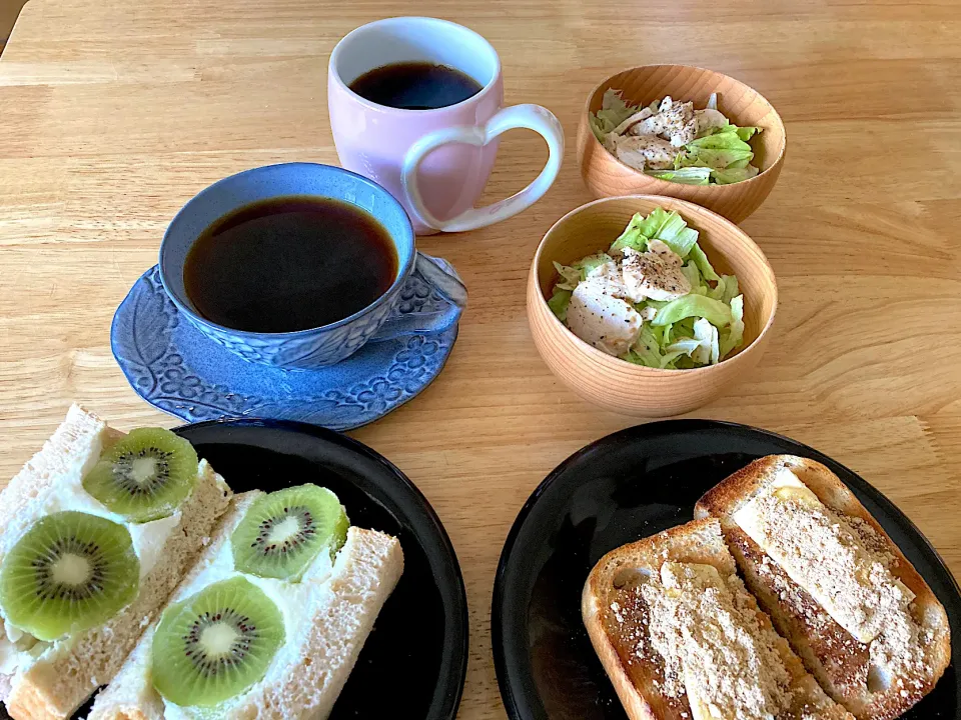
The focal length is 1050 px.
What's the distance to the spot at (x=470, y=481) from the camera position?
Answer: 434 mm or so.
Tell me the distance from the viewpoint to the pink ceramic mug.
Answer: It's roughly 444 mm from the lens.
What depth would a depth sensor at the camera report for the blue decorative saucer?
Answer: 439 mm, roughly.
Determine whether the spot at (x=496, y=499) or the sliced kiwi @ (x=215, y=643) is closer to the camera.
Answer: The sliced kiwi @ (x=215, y=643) sits closer.
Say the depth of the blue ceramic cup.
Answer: 400 mm.
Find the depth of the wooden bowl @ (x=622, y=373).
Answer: Looks like 414 mm.
